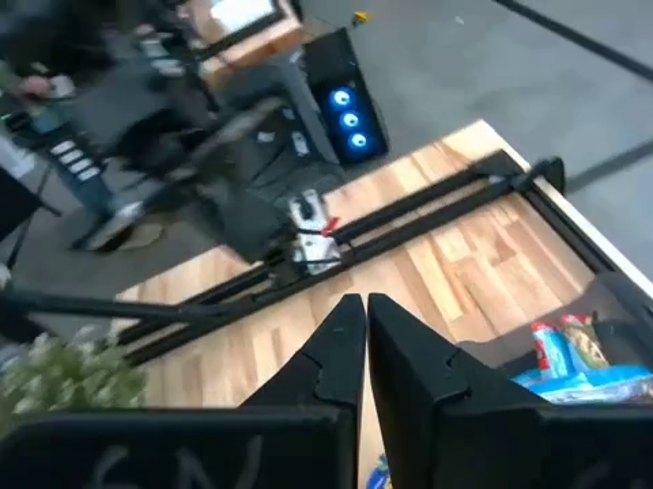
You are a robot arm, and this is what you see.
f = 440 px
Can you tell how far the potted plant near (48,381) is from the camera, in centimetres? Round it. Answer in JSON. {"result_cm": 47}
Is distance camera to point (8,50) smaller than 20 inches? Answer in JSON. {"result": true}
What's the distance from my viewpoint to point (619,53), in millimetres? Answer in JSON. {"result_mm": 1977}
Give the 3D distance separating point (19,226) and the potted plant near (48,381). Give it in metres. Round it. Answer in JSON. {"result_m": 3.24}
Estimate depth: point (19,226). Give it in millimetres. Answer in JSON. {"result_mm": 3106}
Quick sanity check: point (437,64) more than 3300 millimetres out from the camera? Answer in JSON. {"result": false}
